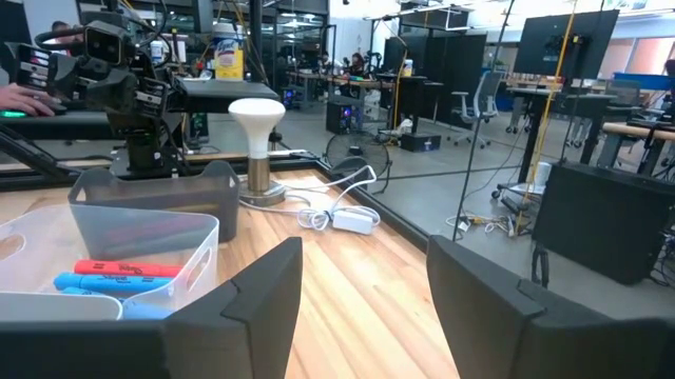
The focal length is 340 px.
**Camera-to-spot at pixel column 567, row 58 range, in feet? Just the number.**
7.2

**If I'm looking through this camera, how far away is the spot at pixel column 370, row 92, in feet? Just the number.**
18.1

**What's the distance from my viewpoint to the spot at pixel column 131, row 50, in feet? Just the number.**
1.6

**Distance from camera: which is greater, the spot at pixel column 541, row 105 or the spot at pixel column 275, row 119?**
spot at pixel column 541, row 105

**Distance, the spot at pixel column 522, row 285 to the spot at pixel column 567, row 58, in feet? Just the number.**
9.0

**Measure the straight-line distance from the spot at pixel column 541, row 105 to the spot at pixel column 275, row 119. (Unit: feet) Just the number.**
9.4

